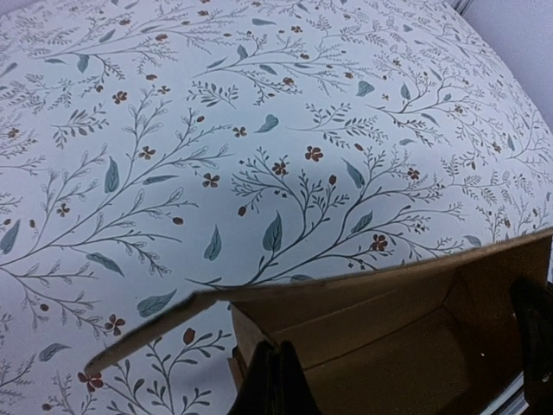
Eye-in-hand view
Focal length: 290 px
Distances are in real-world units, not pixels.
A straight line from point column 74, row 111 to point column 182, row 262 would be 192 mm long.
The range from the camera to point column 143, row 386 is 161 mm.
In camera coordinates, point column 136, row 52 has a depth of 283 mm.
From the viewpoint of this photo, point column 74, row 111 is 239 mm away.
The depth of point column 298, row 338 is 165 mm.
